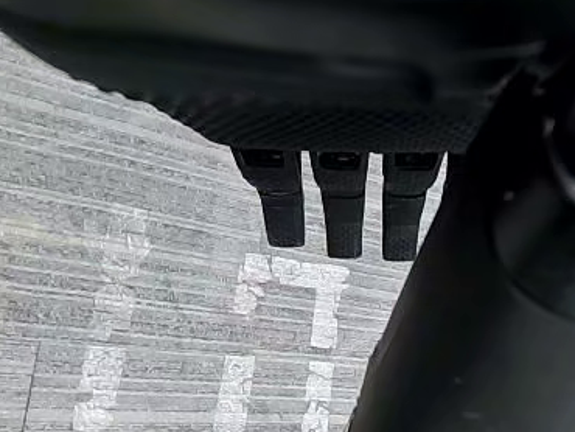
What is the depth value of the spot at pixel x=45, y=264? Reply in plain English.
The camera is separated from the spot at pixel x=45, y=264 by 58.6 centimeters.
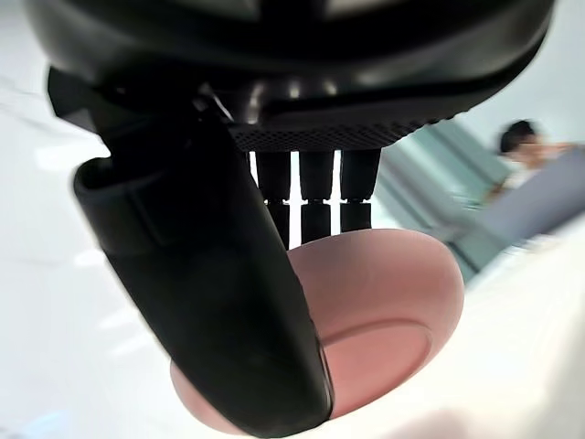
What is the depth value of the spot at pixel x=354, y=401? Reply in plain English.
The camera is separated from the spot at pixel x=354, y=401 by 14.3 centimeters.
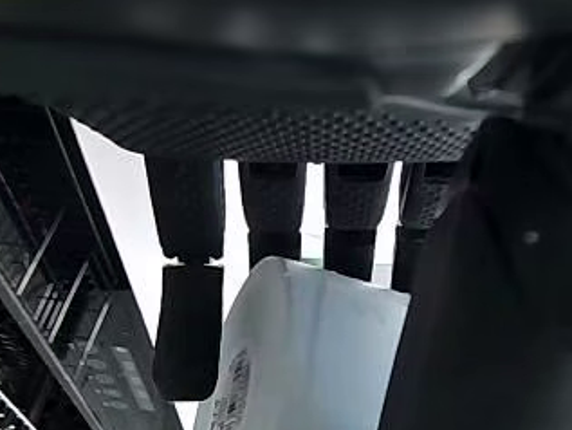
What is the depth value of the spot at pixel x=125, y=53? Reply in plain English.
The camera is separated from the spot at pixel x=125, y=53 by 5.3 centimeters.
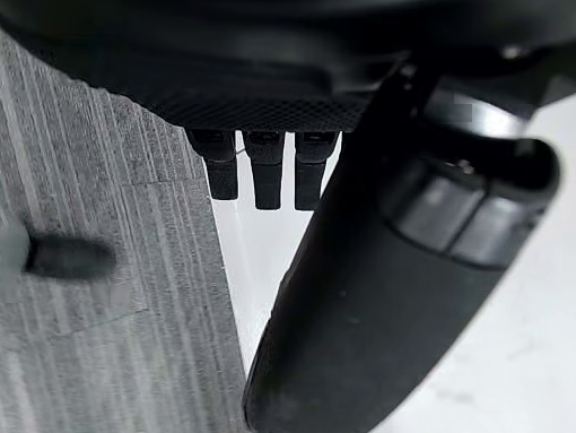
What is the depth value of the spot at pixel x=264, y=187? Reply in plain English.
The camera is separated from the spot at pixel x=264, y=187 by 17.3 centimeters.
